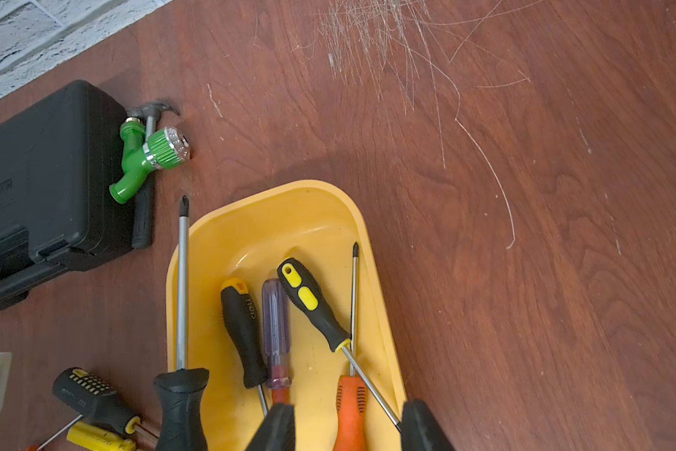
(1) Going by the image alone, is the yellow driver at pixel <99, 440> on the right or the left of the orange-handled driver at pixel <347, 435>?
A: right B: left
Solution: B
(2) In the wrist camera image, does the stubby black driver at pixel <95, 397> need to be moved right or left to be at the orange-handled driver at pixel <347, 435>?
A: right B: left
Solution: A
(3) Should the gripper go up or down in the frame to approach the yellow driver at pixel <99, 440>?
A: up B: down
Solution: B
